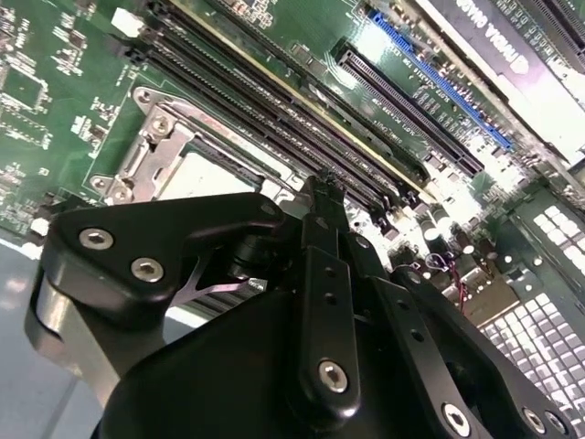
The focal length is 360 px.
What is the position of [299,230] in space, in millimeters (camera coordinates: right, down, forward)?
(3, 5, 118)

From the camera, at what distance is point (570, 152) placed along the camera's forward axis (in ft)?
0.343

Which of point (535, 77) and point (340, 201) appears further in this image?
point (340, 201)

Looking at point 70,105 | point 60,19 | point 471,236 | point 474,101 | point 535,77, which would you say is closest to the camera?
point 535,77

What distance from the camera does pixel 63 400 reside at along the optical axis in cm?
17.0

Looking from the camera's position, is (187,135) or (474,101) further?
(187,135)

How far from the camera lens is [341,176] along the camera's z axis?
0.187m

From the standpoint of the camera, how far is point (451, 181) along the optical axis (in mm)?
190

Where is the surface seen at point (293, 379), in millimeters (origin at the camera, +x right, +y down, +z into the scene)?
(0, 28, 63)

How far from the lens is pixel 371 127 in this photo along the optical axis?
170 millimetres

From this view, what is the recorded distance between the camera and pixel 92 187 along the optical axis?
7.47 inches

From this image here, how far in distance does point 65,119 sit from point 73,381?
0.421 feet

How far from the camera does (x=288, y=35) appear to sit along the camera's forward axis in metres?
0.148

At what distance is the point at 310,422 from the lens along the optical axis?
2.38 inches

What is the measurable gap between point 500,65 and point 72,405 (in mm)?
218

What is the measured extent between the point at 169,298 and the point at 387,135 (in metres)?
0.136

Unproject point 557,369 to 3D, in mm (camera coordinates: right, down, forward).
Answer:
(124, 71, 166)

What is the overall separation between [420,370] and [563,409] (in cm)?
14.0

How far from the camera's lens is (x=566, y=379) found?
0.531 feet

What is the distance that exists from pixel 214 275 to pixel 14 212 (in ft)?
0.528

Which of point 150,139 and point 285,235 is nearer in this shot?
point 285,235

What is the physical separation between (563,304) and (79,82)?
249 millimetres

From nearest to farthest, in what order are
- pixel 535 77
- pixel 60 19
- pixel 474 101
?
pixel 535 77 < pixel 474 101 < pixel 60 19
